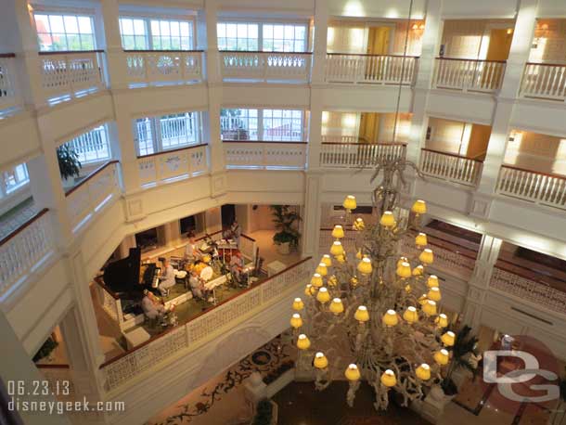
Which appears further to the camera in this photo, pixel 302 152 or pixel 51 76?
pixel 302 152

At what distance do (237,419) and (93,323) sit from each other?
5.56 m

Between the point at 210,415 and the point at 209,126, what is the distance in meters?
7.48

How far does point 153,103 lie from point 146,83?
0.41m

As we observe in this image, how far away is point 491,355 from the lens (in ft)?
40.0

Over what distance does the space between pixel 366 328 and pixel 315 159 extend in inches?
238

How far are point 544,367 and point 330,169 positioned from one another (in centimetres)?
764

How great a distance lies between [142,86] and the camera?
27.4 feet

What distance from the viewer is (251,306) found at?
9938 mm

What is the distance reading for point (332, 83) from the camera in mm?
10305

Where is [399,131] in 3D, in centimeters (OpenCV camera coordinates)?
(362, -253, 1284)

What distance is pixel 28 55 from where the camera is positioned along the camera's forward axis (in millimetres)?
5371

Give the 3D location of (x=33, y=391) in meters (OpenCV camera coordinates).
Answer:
(-0.99, 0.71, 1.63)

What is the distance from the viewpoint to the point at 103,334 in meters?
8.88

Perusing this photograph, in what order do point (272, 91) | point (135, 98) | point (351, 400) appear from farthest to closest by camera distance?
point (272, 91) > point (135, 98) > point (351, 400)

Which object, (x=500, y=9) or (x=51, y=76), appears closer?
(x=51, y=76)

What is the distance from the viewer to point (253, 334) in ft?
33.3

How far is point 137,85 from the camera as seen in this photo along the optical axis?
834 centimetres

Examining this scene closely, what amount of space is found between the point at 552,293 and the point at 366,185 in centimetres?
510

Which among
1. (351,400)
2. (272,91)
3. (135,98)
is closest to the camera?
(351,400)

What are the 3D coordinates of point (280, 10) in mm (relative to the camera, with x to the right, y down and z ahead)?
(-54, -4669, 9539)

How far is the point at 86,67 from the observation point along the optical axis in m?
7.05
